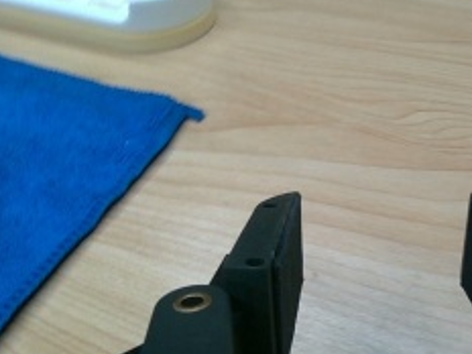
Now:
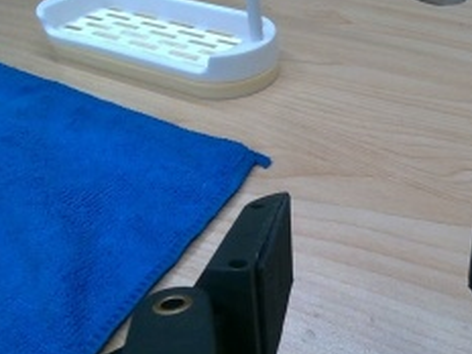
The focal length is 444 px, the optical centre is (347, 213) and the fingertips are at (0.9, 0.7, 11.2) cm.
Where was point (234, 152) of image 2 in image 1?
[160, 106]
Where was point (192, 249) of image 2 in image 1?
[113, 212]
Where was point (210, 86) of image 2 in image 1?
[135, 37]
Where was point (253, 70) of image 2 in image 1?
[182, 17]
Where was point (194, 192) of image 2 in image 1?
[115, 151]
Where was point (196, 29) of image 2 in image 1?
out of view
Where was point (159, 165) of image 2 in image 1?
[76, 125]
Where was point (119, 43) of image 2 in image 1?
out of view
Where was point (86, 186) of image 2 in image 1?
out of view
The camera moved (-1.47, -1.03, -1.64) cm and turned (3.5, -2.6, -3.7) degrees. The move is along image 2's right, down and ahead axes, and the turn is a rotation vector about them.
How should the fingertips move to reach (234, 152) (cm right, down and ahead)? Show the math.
Match in image 1: (160, 106)
Lens distortion: small
Without the rotation = (160, 106) rotated by (-3.5, 2.6, 3.7) degrees = (192, 125)
Shift in x = 192 − 234 = -42 px
Pixels from centre = 192 − 347 = -155 px
Depth = (focal length × move right − pixels from centre × move ahead) ÷ shift = (444 × (-1.47) − (-155) × (-1.64)) ÷ (-42) = (-652.68 − 254.2) ÷ (-42) = -906.88 ÷ (-42) = 21.6 cm
Right of the camera = (x − centre x) × depth ÷ focal length = (234 − 347) × 21.6 ÷ 444 = -5.5 cm
Down from the camera = (y − centre y) × depth ÷ focal length = (152 − 213) × 21.6 ÷ 444 = -3.0 cm
Offset = (right, down, depth) − fingertips = (-5.5, -3.0, 21.6) − (0.9, 0.7, 11.2) = (-6.4, -3.7, 10.4) cm
Between the fingers? no
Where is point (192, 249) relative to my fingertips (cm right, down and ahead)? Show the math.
Match in image 1: (113, 212)
Lens distortion: small
Without the rotation = (113, 212) rotated by (-3.5, 2.6, 3.7) degrees = (138, 225)
Shift in x = 138 − 192 = -54 px
Pixels from centre = 138 − 347 = -209 px
Depth = (focal length × move right − pixels from centre × move ahead) ÷ shift = (444 × (-1.47) − (-209) × (-1.64)) ÷ (-54) = (-652.68 − 342.76) ÷ (-54) = -995.44 ÷ (-54) = 18.4 cm
Right of the camera = (x − centre x) × depth ÷ focal length = (192 − 347) × 18.4 ÷ 444 = -6.4 cm
Down from the camera = (y − centre y) × depth ÷ focal length = (249 − 213) × 18.4 ÷ 444 = 1.5 cm
Offset = (right, down, depth) − fingertips = (-6.4, 1.5, 18.4) − (0.9, 0.7, 11.2) = (-7.3, 0.8, 7.2) cm
Between the fingers? no
